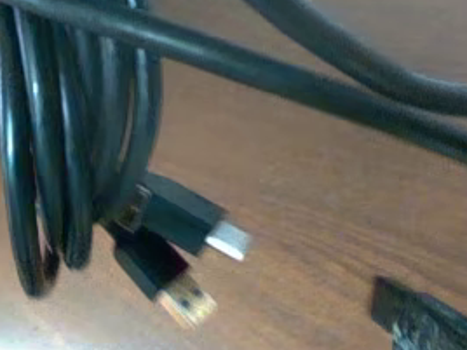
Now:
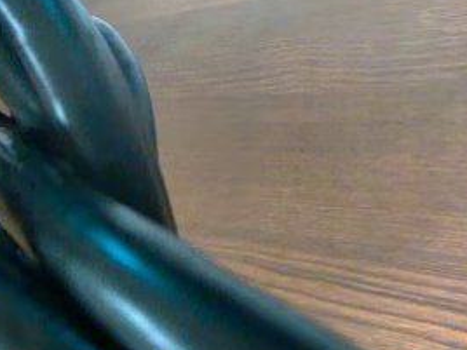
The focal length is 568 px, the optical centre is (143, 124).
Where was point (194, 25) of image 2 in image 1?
[397, 3]
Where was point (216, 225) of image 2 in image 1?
[377, 216]
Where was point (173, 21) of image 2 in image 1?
out of view
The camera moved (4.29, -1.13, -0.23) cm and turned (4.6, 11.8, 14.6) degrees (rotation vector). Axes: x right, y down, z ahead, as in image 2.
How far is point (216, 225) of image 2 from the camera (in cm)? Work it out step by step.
Same point in image 1: (377, 216)
Lens distortion: small
Without the rotation = (377, 216) rotated by (-4.6, -11.8, -14.6) degrees = (272, 211)
Disparity in x = 272 - 216 = 56 px
Pixels from centre = 272 - 143 = 129 px
Depth = (focal length * move right - pixels from centre * move ahead) / disparity = (568 * 4.29 - 129 * (-0.23)) / 56 = (2436.72 - (-29.67)) / 56 = 2466.39 / 56 = 44.0 cm
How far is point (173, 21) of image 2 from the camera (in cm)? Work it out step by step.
Same point in image 1: out of view, so can't triangulate
Depth ≈ 58.8 cm
